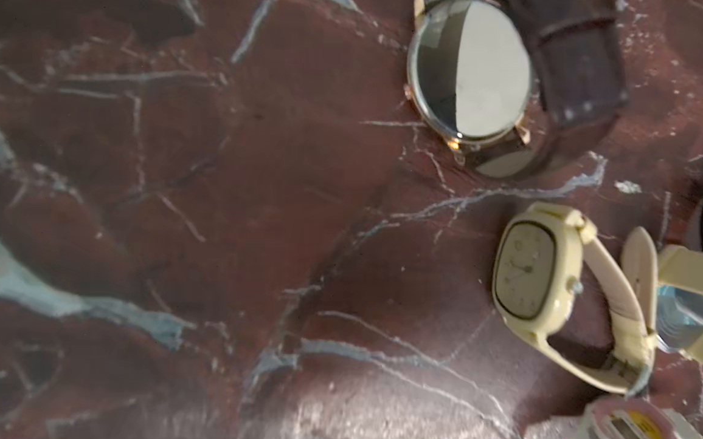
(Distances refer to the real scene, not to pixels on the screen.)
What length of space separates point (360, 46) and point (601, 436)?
145 mm

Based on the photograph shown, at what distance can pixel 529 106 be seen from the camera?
0.133 metres

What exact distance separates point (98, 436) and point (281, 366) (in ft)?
0.173

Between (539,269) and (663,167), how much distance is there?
0.251ft

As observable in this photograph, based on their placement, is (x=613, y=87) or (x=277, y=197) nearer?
(x=613, y=87)

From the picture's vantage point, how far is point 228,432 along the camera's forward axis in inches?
5.27

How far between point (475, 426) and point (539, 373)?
0.100ft

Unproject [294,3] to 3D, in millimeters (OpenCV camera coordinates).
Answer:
(-14, -57, 129)

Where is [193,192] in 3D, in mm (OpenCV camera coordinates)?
(-43, -6, 130)

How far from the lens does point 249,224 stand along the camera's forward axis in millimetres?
131

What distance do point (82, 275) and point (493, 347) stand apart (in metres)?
0.126

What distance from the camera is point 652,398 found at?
0.469ft

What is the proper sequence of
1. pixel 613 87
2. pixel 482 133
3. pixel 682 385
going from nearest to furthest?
pixel 613 87 < pixel 482 133 < pixel 682 385

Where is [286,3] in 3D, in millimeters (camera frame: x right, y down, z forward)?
(-17, -57, 129)

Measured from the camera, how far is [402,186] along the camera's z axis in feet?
0.436

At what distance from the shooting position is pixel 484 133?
0.123 m

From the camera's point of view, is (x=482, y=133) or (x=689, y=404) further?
(x=689, y=404)

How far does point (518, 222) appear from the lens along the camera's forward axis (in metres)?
0.126

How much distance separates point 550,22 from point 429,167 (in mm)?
66

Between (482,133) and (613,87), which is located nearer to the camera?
(613,87)

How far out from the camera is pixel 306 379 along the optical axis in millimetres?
134

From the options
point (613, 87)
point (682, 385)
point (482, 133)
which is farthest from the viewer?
point (682, 385)

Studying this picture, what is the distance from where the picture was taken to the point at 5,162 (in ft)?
0.421
